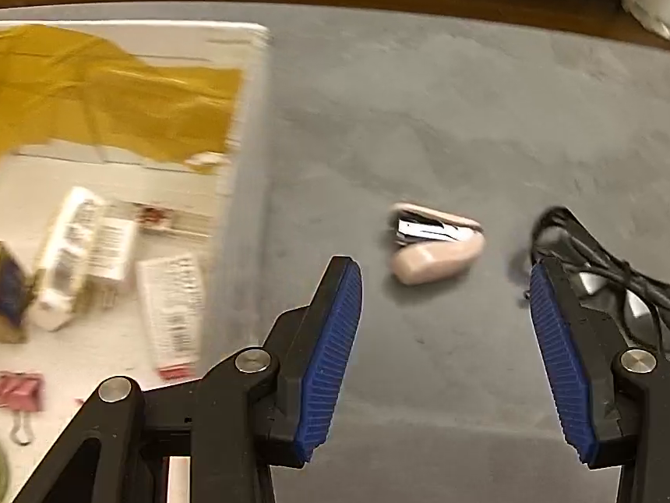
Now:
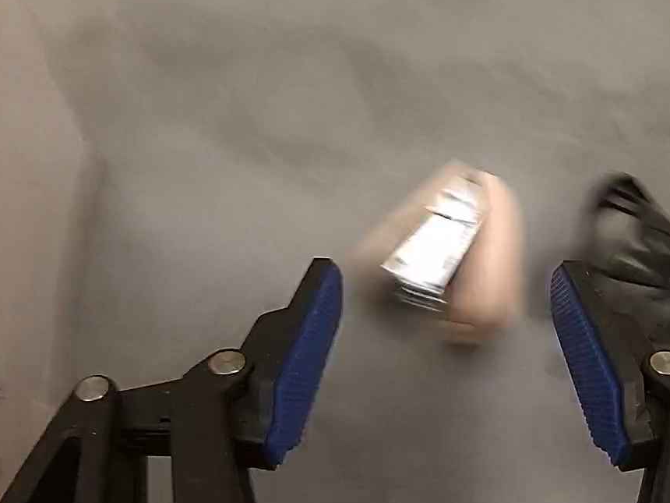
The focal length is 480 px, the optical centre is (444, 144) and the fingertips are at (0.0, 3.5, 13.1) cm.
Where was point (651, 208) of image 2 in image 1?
[580, 229]
